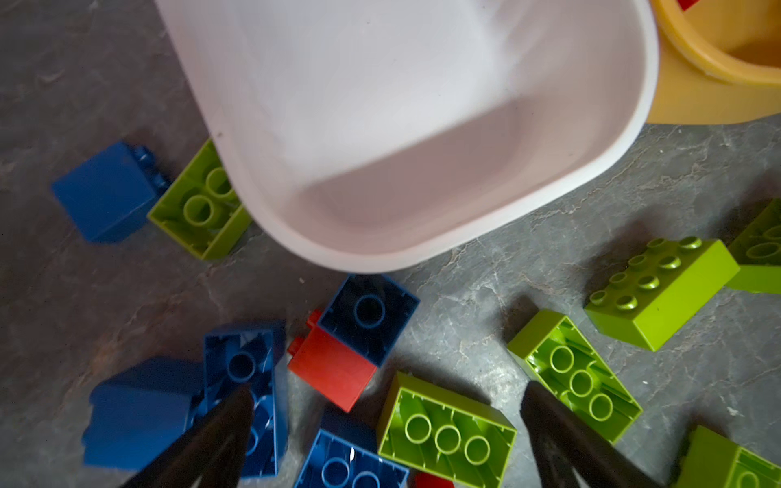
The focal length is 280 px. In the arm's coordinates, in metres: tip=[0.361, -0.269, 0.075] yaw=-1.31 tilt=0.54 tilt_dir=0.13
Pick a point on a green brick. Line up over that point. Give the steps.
Green brick: pixel (440, 432)
Where the gripper would land: (381, 377)
Gap right in the image ≈ 0.032 m
Gap up in the image ≈ -0.038 m
Image right, in the arm's axes = (cos(yaw), sin(yaw)) = (cos(-1.31), sin(-1.31)) = (0.258, -0.966)
Image up, in the arm's axes = (-sin(yaw), cos(yaw)) = (0.966, 0.258)
Move = gap right · image right + gap up · image up = 0.032 · (0.258, -0.966) + (-0.038) · (0.966, 0.258) = (-0.028, -0.041) m
Target = tip + move = (0.361, -0.269) + (-0.028, -0.041) = (0.333, -0.310) m
Distance to move = √((-0.028)² + (-0.041)²) = 0.050 m
Already lined up (within 0.02 m)? 0.050 ≥ 0.02, so no
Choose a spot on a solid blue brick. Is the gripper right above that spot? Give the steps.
Solid blue brick: pixel (370, 310)
Where the gripper would land: (381, 377)
Gap right in the image ≈ -0.004 m
Gap up in the image ≈ 0.024 m
Image right, in the arm's axes = (cos(yaw), sin(yaw)) = (cos(-1.31), sin(-1.31)) = (0.258, -0.966)
Image up, in the arm's axes = (-sin(yaw), cos(yaw)) = (0.966, 0.258)
Move = gap right · image right + gap up · image up = -0.004 · (0.258, -0.966) + 0.024 · (0.966, 0.258) = (0.022, 0.010) m
Target = tip + move = (0.361, -0.269) + (0.022, 0.010) = (0.383, -0.259) m
Distance to move = √(0.022² + 0.010²) = 0.024 m
Lined up (within 0.02 m)? 0.024 ≥ 0.02, so no
